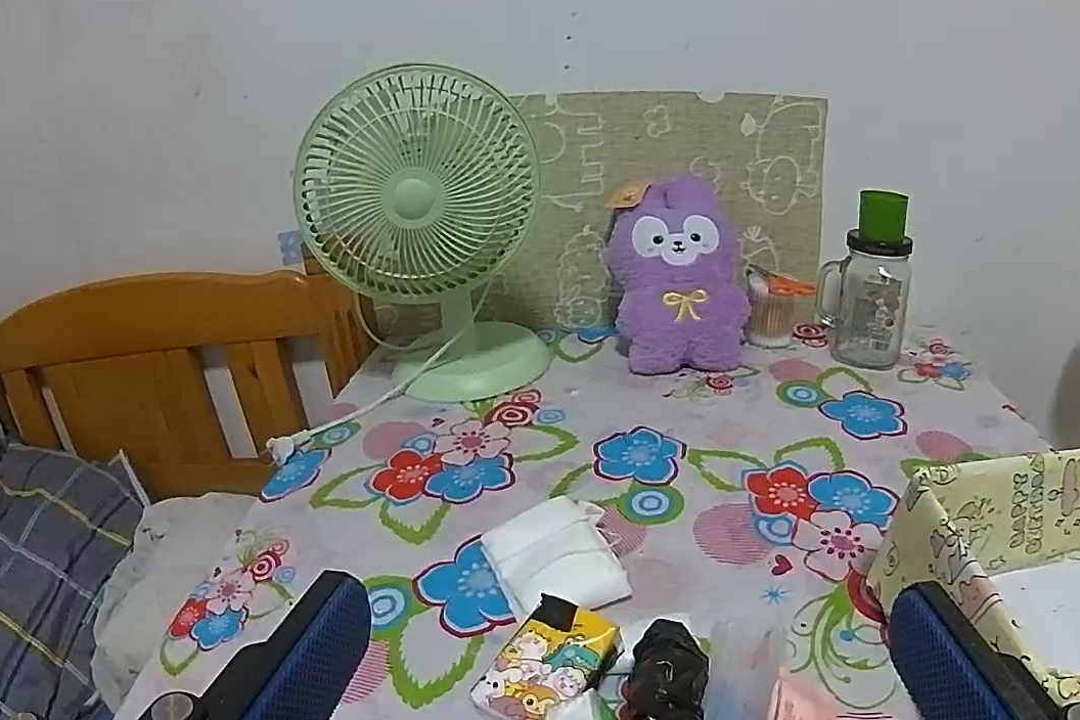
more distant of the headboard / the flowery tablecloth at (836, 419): The headboard.
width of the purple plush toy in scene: 14cm.
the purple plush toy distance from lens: 63cm.
